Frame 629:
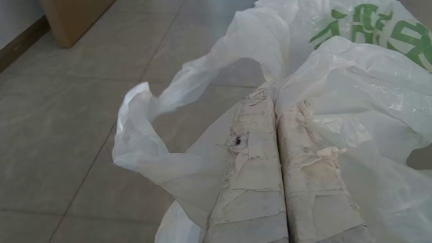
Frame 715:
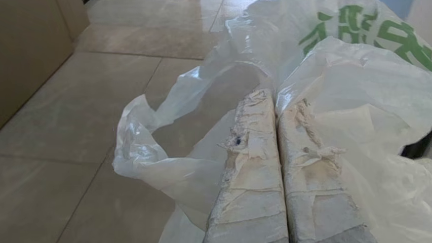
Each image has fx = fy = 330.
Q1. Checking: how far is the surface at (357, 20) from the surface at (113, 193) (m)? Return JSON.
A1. {"value_m": 0.88}

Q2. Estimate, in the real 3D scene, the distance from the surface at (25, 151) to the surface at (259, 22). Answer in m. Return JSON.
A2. {"value_m": 1.10}

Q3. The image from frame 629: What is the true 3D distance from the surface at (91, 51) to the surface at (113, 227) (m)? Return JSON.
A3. {"value_m": 0.95}

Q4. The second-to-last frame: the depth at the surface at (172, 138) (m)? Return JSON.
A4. {"value_m": 1.09}

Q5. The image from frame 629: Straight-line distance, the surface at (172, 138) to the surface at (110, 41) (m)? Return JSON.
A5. {"value_m": 0.76}

